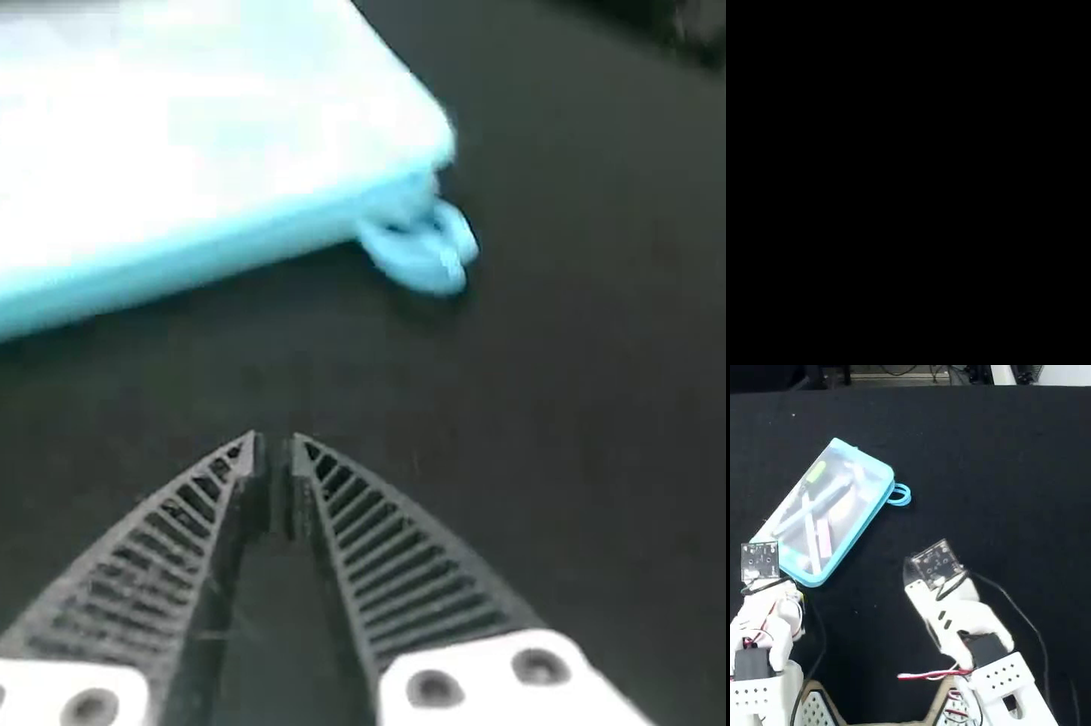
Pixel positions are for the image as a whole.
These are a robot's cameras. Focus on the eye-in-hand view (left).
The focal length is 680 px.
1. How far back is pixel (362,201) relative to pixel (122,585), as seen by the camera, in cm?
15.4
2. Let me know whether pixel (562,474) is farther from the camera than 29 cm.
No.
3. Q: distance between pixel (571,415) and pixel (73,600), in cm?
16.7
4. Is pixel (162,119) less than 60 cm away from where the picture was taken?
Yes.
